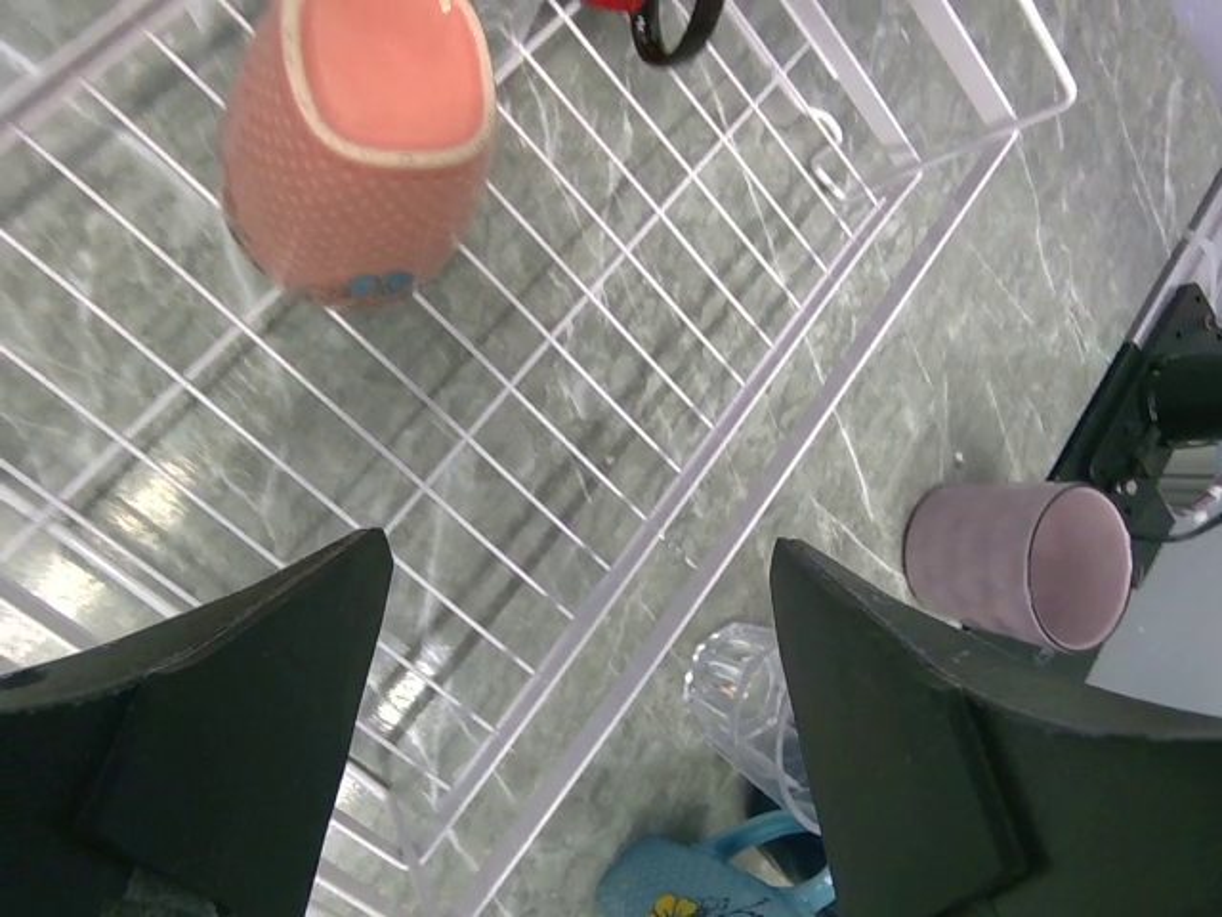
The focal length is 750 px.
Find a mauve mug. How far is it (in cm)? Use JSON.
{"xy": [1024, 562], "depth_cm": 37.2}
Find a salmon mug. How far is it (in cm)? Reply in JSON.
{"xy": [363, 104], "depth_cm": 17.4}
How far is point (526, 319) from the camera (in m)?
0.35
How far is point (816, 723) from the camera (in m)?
0.12
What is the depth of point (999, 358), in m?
0.49
